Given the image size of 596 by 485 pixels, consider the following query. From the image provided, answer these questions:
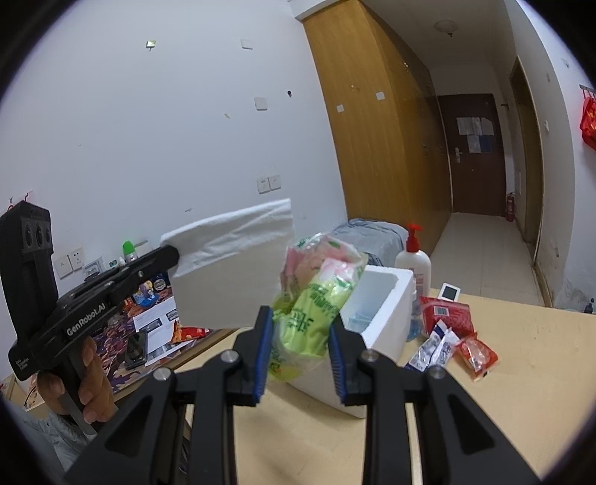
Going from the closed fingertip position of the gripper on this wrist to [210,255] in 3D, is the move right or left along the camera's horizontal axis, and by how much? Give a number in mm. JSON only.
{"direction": "left", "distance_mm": 70}

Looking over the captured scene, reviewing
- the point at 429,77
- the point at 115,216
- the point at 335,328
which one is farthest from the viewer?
the point at 429,77

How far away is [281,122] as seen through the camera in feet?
4.37

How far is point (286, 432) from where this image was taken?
0.871 ft

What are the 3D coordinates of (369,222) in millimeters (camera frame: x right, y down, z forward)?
(573, -250, 1772)

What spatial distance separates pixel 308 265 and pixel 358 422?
0.29m

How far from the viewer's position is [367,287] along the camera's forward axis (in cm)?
36.6

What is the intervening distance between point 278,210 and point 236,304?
0.09 metres

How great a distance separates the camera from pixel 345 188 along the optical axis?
1.85 m

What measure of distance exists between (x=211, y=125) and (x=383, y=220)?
1.41 metres

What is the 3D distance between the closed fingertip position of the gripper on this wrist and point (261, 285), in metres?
0.06

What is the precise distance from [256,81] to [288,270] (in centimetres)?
152.0

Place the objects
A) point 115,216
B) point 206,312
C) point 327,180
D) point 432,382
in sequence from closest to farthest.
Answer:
point 432,382 → point 206,312 → point 115,216 → point 327,180

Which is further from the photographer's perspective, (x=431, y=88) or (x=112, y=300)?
(x=431, y=88)

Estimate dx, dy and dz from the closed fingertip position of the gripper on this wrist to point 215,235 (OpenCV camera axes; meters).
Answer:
(-0.065, -0.051, 0.038)

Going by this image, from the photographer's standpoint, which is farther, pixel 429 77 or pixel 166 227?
pixel 429 77

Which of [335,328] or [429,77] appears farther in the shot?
[429,77]

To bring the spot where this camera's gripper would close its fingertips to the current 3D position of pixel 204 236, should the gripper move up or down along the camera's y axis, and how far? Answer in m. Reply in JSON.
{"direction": "up", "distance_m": 0.050}

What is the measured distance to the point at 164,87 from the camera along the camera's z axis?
2.551ft

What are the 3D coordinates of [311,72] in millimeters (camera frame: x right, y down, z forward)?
(107, -1487, 1443)

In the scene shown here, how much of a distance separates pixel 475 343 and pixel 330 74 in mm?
1980

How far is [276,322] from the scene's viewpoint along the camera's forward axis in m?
0.12

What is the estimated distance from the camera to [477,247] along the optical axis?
2.05 m

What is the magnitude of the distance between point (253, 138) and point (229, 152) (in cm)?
18.7

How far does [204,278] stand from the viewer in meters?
0.18

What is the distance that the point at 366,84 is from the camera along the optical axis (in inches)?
50.85

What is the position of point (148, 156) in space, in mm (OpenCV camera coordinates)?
(-698, -451, 823)
